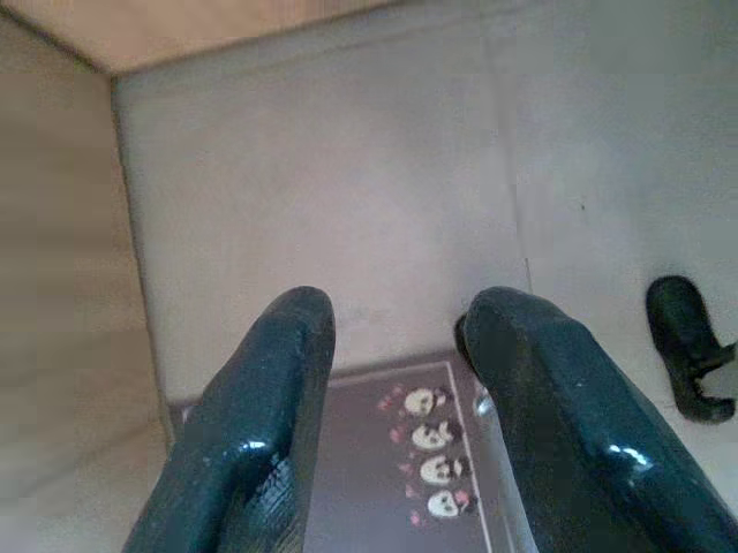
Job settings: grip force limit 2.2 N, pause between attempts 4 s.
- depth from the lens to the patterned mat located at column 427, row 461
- 637 mm
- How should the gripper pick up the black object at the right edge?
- Move right, then close gently around its body.
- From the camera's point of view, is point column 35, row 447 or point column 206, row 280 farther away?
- point column 206, row 280
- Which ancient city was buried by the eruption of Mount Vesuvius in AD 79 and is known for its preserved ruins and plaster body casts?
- Pompeii
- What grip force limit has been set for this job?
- The grip force limit is 2.2 N.
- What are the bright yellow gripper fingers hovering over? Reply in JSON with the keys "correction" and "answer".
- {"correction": "The gripper fingers are dark, not bright yellow.", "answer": "a pale surface and a dark panel with a printed pattern"}
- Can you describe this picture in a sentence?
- Two dark, glossy gripper fingers reach over a pale tiled surface, with a dark panel decorated with small panda-like faces below and a black object off to the right.
